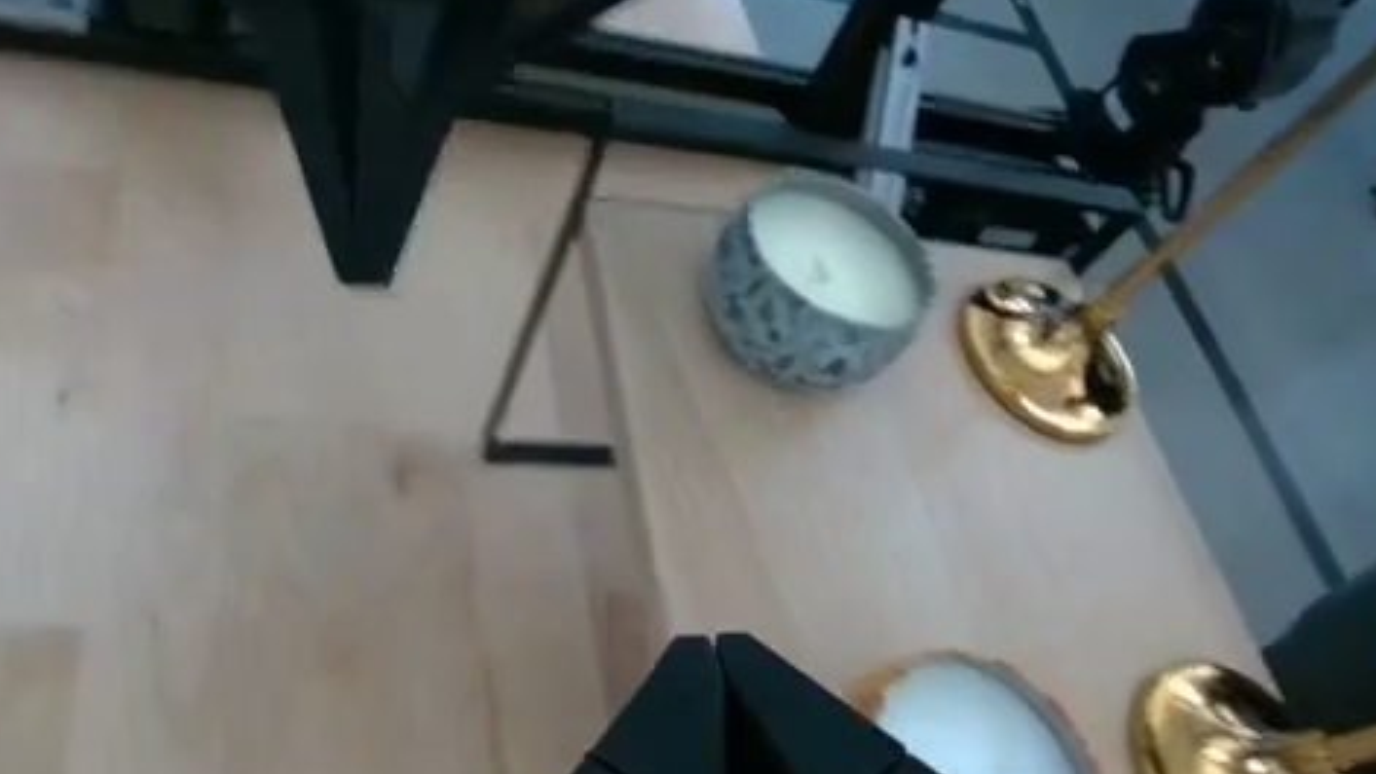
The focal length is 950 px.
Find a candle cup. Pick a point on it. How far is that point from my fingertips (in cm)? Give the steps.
Where the fingertips would meet: at (702, 668), depth ≈ 11.0 cm
Candle cup: at (819, 276), depth ≈ 25.5 cm
Ahead = object depth - fingertip depth = 25.5 - 11.0 = 14.5 cm
Right of the fingertips ≈ 4.5 cm
Down from the fingertips ≈ -8.0 cm
Straight-line distance = √(ahead² + right² + down²) = √(14.5² + 4.5² + (-8.0)²) = 17.2 cm
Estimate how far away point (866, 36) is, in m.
0.521
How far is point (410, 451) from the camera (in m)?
0.398
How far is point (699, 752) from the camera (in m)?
0.076
